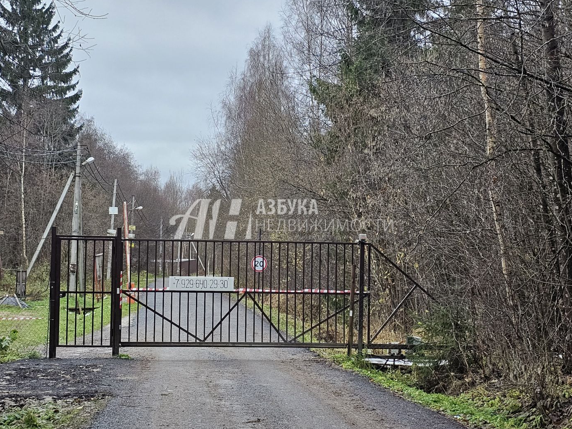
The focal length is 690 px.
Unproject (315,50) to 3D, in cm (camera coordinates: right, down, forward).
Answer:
(103, -565, 2380)

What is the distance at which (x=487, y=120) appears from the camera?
9317 mm

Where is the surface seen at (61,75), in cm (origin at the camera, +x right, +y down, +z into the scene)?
(-571, -353, 1754)

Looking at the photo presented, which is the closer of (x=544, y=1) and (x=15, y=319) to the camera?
(x=544, y=1)

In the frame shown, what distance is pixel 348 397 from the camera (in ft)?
29.9

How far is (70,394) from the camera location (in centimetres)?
907

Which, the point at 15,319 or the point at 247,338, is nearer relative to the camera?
the point at 247,338

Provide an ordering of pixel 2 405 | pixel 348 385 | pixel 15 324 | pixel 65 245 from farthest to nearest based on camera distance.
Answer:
pixel 65 245 > pixel 15 324 > pixel 348 385 > pixel 2 405

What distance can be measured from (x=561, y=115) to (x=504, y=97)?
1.13 meters

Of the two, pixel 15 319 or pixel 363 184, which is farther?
pixel 15 319

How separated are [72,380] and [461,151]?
6.53 m

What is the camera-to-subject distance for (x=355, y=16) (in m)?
11.0

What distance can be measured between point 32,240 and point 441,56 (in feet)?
107

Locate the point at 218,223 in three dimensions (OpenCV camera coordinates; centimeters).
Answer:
(-397, 53, 4066)

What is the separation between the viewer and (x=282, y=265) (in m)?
23.8

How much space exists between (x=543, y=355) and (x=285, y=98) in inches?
846

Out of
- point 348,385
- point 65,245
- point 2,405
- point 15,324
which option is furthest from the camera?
point 65,245

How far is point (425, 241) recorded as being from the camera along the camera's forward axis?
462 inches

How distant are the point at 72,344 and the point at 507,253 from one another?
30.7 feet

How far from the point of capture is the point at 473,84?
797 centimetres

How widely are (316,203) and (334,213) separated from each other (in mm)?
1141

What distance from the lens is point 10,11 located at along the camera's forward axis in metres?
6.71

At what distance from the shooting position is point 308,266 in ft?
70.4
